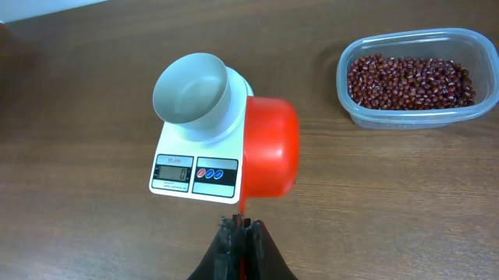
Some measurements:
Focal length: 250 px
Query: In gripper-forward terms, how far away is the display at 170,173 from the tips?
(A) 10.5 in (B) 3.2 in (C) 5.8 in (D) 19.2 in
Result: (A)
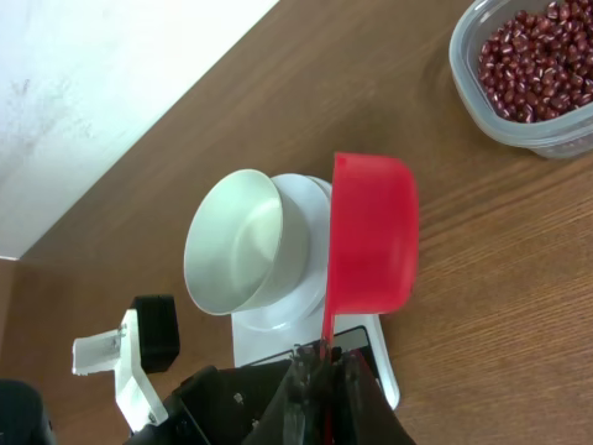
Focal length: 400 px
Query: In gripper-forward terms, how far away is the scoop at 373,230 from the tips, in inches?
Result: 0.7 in.
